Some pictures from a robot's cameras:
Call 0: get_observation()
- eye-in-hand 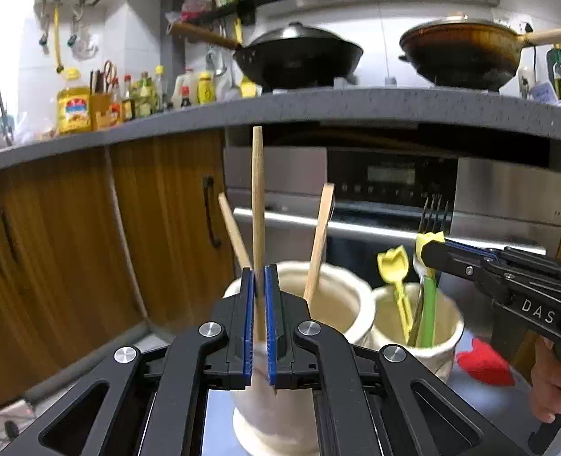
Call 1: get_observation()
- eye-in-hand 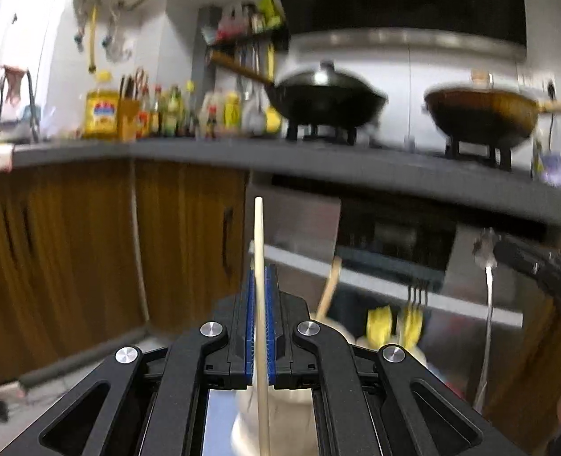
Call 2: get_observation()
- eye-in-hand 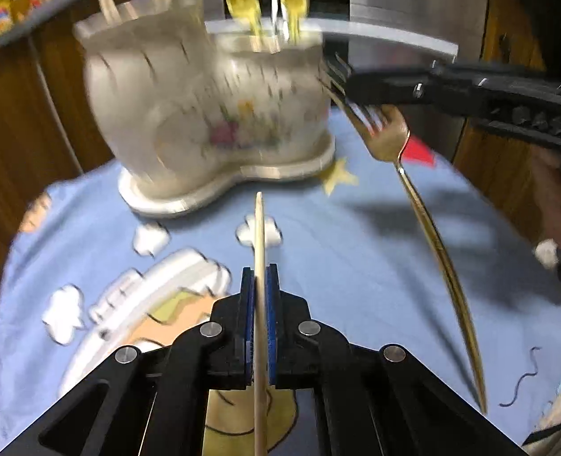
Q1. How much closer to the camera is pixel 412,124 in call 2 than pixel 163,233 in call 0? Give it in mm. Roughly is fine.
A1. 283

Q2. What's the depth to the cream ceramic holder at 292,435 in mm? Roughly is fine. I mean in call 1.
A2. 159

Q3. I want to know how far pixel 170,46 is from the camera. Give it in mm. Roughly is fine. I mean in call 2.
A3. 113

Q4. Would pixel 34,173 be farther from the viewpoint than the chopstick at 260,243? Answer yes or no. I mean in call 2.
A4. yes

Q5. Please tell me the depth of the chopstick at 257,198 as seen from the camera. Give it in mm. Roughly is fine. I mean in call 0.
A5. 143

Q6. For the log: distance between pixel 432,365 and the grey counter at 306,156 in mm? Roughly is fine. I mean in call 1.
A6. 433

